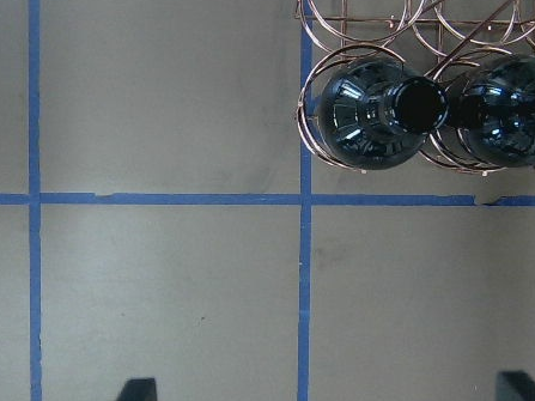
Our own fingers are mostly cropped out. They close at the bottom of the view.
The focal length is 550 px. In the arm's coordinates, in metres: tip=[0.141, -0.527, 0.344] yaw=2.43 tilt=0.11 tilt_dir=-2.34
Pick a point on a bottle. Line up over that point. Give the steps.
Bottle: pixel (363, 120)
Where the gripper would land: (294, 251)
Gap right in the image ≈ 0.036 m
Gap up in the image ≈ 0.096 m
Image right, in the arm's axes = (cos(yaw), sin(yaw)) = (cos(2.43), sin(2.43)) = (-0.757, 0.653)
Image up, in the arm's axes = (-sin(yaw), cos(yaw)) = (-0.653, -0.757)
Move = gap right * image right + gap up * image up = 0.036 * (-0.757, 0.653) + 0.096 * (-0.653, -0.757) = (-0.090, -0.049) m
New position = tip + move = (0.141, -0.527) + (-0.090, -0.049) = (0.051, -0.576) m
Distance to move = sqrt((-0.090)^2 + (-0.049)^2) = 0.102 m
Already lined up (within 0.02 m)? 0.102 >= 0.02, so no
